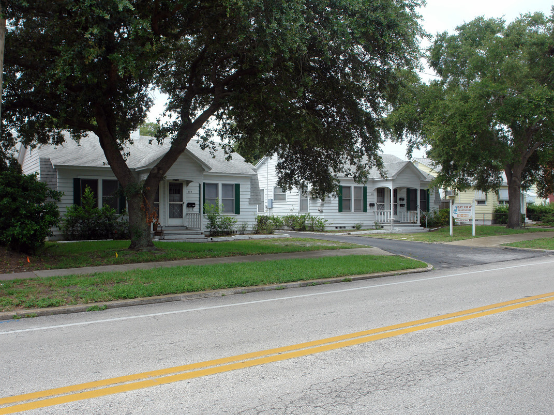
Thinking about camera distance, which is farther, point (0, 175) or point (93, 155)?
point (93, 155)

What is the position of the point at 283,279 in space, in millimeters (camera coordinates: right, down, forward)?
(142, 1706, 10197)

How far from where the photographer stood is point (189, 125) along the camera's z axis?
14.0m

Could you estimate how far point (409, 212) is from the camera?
101 ft

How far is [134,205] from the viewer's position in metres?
13.9

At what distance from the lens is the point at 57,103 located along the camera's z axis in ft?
41.9

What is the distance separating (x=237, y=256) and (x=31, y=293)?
6.97 metres

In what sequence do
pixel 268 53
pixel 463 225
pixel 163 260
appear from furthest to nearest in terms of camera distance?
pixel 463 225
pixel 163 260
pixel 268 53

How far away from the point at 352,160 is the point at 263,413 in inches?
517

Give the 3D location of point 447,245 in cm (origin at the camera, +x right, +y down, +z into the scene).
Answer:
(781, 176, 2013)

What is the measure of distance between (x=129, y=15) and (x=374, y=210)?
2304cm

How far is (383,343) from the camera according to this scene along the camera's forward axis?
5.53m

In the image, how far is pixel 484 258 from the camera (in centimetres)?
1548

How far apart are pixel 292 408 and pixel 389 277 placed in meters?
8.36

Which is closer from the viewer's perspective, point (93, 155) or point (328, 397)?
point (328, 397)

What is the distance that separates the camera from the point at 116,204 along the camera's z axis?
20.1 metres

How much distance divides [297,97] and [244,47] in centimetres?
242

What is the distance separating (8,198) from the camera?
11.7 m

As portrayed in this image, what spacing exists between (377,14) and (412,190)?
71.4 ft

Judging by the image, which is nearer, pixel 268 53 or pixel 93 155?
pixel 268 53

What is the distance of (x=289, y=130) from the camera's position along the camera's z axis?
13.2m

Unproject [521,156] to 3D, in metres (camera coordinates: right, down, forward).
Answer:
(14.64, -3.05, 26.42)

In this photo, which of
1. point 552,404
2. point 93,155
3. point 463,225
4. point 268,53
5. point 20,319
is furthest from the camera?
point 463,225
